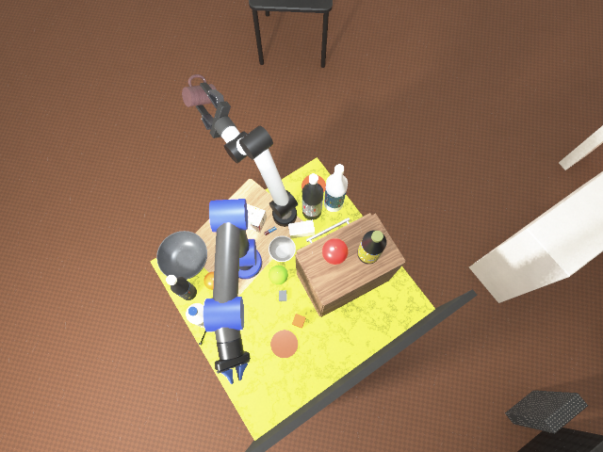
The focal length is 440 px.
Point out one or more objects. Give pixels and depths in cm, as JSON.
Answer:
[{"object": "bottle", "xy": [196, 314], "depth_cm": 142.6}, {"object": "mug", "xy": [195, 93], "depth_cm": 145.9}, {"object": "bowl", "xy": [282, 249], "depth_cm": 165.3}]

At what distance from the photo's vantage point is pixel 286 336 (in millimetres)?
1550

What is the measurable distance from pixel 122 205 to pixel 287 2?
1411 millimetres

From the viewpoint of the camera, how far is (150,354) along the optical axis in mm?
2162

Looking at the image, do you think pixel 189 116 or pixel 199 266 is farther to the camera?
pixel 189 116

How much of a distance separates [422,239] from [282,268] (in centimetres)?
105.6

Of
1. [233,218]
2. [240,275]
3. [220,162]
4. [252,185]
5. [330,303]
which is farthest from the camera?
[220,162]

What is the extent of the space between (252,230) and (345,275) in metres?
0.487

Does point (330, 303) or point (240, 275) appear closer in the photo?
point (330, 303)

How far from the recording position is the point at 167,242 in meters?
1.626

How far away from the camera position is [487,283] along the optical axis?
7.279 ft

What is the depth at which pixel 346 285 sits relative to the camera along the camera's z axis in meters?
1.327

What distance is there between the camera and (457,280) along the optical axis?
227.5cm

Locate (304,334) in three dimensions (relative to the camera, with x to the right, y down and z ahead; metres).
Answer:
(0.012, 0.385, 1.555)

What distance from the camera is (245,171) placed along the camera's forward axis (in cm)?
248.3

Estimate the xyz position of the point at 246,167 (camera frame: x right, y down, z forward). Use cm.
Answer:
(-31.4, -33.5, 249.2)

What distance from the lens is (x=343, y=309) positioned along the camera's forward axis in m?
1.584

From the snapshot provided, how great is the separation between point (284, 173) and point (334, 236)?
1166 mm
